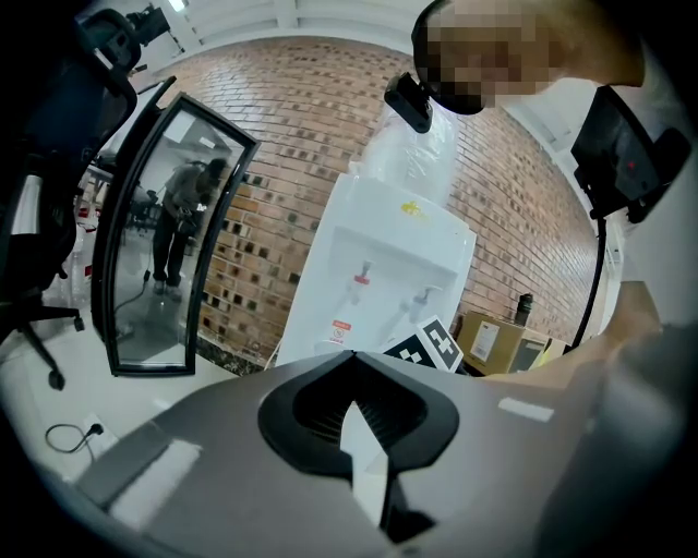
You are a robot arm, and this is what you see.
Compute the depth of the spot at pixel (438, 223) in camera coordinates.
26 centimetres
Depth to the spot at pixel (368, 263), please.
26 centimetres
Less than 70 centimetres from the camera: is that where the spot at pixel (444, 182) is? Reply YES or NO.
YES
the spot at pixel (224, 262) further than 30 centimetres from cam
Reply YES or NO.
YES
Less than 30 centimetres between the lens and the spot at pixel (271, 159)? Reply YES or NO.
NO
